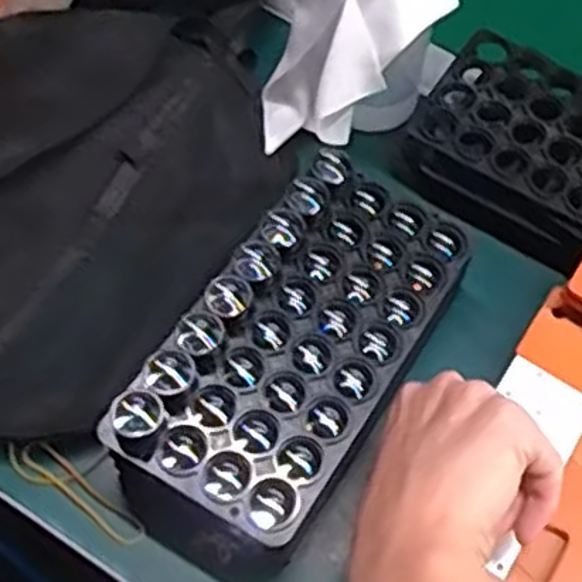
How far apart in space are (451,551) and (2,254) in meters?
0.305

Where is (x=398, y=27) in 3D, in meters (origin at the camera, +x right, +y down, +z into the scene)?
(0.058, -0.141, 0.474)

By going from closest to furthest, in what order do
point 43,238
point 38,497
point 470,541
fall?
point 470,541 → point 38,497 → point 43,238

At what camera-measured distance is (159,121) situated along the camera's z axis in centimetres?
53.1

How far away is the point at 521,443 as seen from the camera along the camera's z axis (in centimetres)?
34.9

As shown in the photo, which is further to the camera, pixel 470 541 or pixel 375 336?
pixel 375 336

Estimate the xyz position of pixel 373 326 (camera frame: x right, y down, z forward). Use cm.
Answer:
(4.2, 1.8, 43.9)

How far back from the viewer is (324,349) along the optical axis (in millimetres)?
428

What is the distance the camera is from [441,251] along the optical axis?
18.17 inches

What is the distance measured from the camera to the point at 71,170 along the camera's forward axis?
51.3 cm

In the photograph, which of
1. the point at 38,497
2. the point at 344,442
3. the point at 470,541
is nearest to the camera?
the point at 470,541

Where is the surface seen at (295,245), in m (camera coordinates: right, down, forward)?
(0.003, -0.023, 0.455)

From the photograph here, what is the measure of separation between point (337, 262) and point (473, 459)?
0.485 ft

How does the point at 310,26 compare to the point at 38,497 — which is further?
the point at 310,26

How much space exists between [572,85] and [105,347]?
1.038 feet

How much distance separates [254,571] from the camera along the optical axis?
43.0cm

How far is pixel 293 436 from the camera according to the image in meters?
0.407

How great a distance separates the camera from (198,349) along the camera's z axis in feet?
1.369

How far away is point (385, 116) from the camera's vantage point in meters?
0.551

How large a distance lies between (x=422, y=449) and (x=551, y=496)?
0.065 meters

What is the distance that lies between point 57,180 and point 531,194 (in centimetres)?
26.6

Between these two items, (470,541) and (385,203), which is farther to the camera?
(385,203)

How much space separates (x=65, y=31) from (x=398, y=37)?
21.6cm
